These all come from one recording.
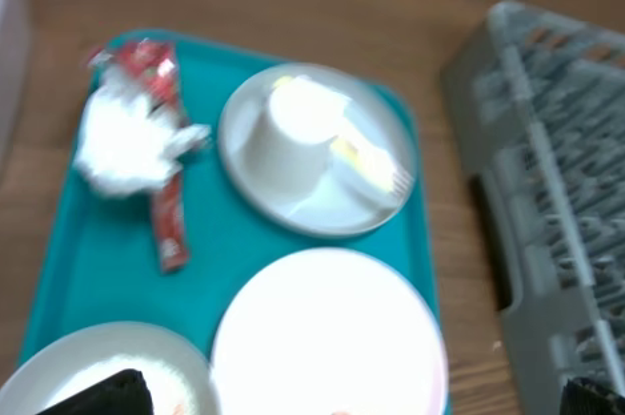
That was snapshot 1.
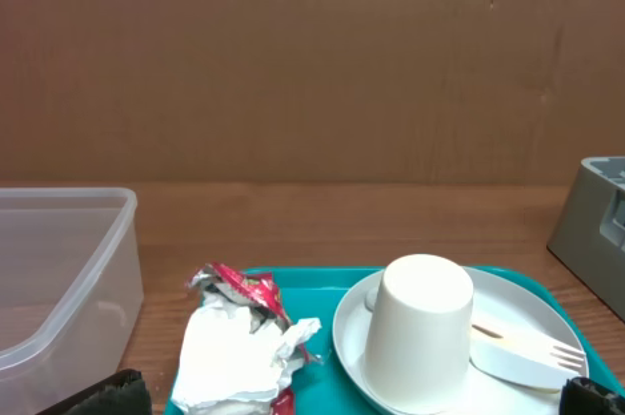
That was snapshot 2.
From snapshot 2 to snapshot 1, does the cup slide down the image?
no
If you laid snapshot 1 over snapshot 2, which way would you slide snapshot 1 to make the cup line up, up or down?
down
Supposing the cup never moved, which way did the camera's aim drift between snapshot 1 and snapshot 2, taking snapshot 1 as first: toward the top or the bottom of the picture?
the top
